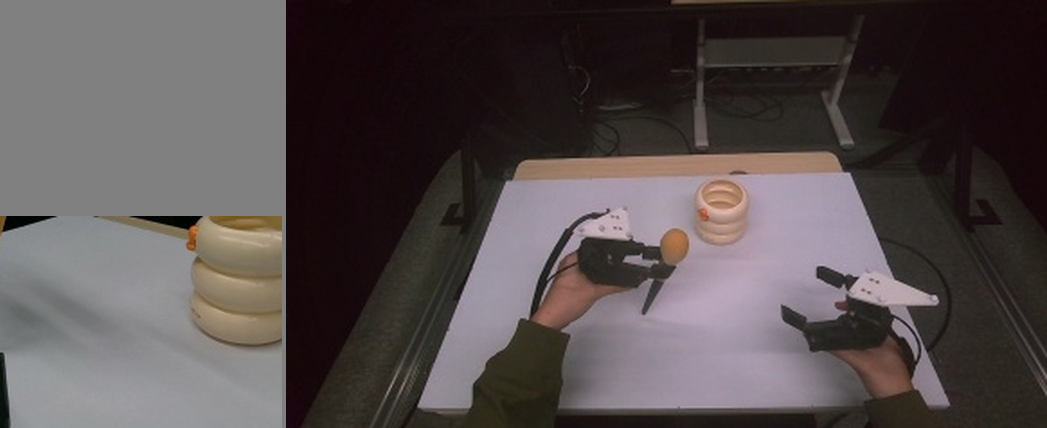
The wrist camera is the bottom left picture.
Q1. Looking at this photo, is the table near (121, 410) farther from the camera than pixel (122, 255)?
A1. no

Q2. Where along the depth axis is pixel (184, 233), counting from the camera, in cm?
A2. 62.8 centimeters

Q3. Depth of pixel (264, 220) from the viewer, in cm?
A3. 31.4 centimeters

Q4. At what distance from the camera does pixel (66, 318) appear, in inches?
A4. 14.1 inches

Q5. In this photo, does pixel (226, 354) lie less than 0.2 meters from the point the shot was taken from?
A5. no

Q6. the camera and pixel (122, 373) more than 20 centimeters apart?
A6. yes

